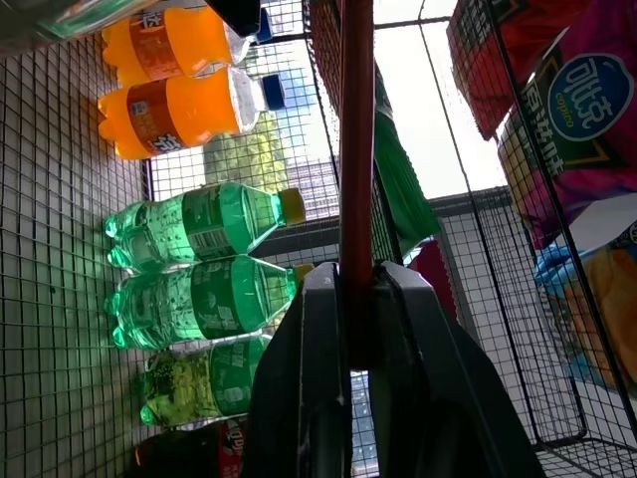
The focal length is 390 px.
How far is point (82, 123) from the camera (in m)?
0.31
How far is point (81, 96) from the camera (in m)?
0.31
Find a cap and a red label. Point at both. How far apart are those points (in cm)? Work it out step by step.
Cap: at (291, 198), depth ≈ 31.9 cm
Red label: at (149, 34), depth ≈ 34.0 cm
Offset across the image ≈ 19.3 cm
Depth offset = 34.0 - 31.9 = 2.1 cm
Straight-line distance = √(offset across the image² + depth offset²) = √(19.3² + 2.1²) = 19.4 cm
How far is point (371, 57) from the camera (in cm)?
8.3
